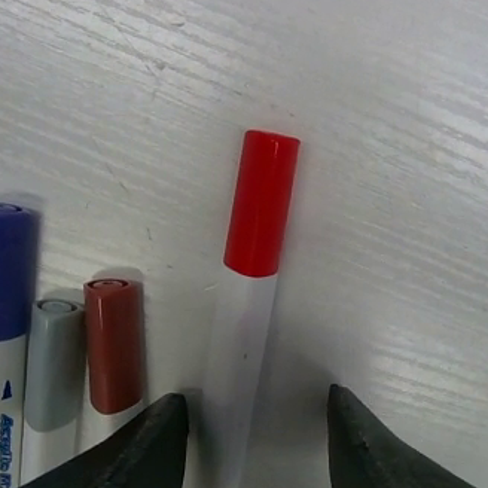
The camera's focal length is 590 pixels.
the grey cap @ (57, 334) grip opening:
0.5 in
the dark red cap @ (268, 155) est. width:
0.5 in
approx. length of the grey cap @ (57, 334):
1.3 in
